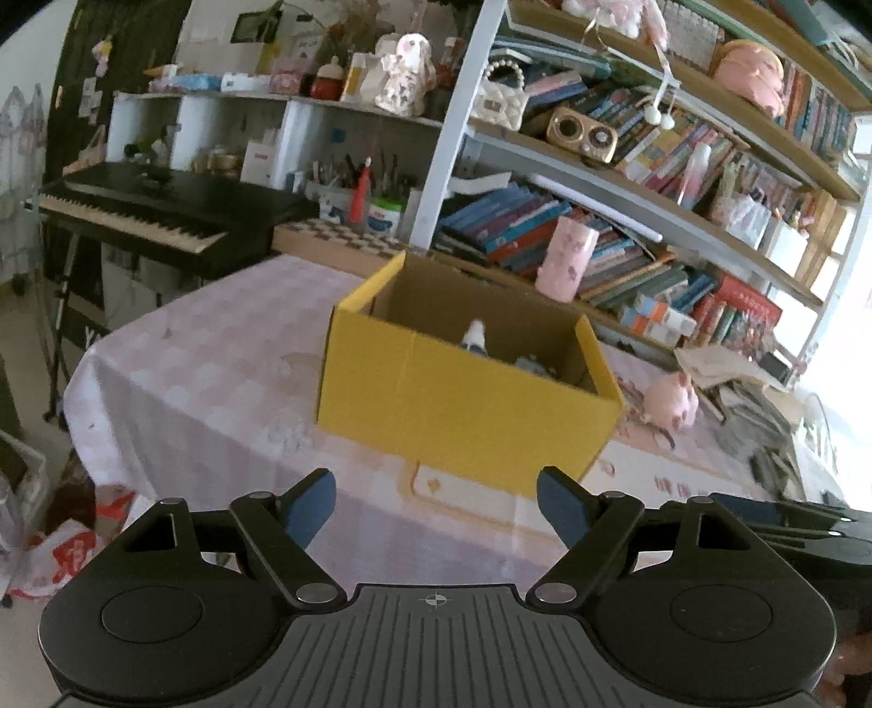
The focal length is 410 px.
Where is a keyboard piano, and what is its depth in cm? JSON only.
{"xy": [210, 227], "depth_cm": 66.4}
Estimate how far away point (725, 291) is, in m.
0.781
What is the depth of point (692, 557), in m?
0.062
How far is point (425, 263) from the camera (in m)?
0.479
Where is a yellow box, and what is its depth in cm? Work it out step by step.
Pixel: (401, 389)
Opposite edges: (329, 329), (615, 426)
Apparent size = √((615 − 329)² + (426 − 329)²) = 302 px
Real size ≈ 23.6 cm
Distance = focal length × real size ÷ apparent size = 410 × 23.6 ÷ 302 = 32.0 cm
